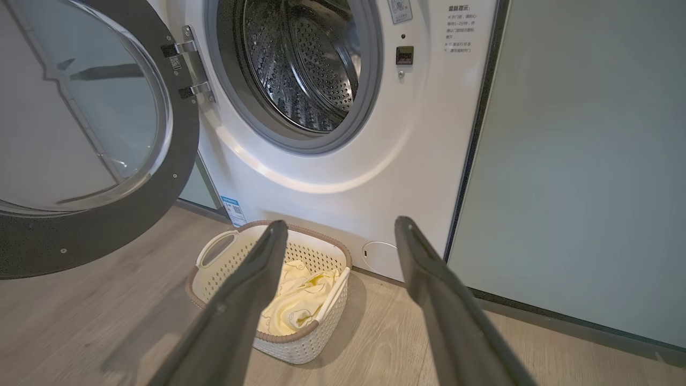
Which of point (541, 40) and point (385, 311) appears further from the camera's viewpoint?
point (385, 311)

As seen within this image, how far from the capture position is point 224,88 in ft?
1.662

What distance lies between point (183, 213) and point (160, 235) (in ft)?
0.359

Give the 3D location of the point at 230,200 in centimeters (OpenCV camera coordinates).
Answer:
(-30.7, 2.6, 72.1)

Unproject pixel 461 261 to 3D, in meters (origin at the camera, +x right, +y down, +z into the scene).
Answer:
(0.214, 0.128, 0.477)

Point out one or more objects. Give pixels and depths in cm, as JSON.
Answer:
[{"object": "clothes", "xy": [297, 302], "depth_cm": 43.6}, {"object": "washing machine", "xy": [321, 177], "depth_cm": 53.0}, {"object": "basket", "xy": [300, 348], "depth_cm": 40.6}]

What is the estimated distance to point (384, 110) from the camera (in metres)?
0.395

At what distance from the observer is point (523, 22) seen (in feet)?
0.842

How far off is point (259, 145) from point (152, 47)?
240mm

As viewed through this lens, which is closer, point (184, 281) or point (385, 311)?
point (385, 311)

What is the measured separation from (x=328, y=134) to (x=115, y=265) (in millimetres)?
783

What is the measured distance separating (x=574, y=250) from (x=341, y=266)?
1.271 feet

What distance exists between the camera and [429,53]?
0.314 metres

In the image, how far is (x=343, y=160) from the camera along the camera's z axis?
484 mm

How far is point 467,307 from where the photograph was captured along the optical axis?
0.067 metres

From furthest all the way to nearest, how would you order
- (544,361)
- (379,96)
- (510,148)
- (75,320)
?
1. (75,320)
2. (544,361)
3. (379,96)
4. (510,148)

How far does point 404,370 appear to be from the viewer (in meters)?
0.468

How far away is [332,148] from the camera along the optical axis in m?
0.479
